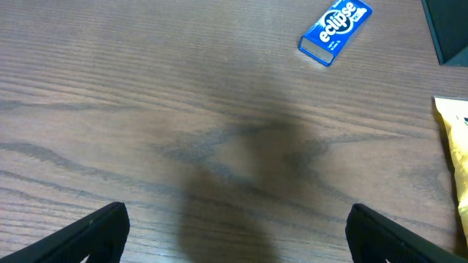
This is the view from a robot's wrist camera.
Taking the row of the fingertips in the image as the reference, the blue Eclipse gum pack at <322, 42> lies above it.
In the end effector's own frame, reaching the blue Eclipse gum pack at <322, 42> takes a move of 8 cm right, 5 cm up and 17 cm forward.
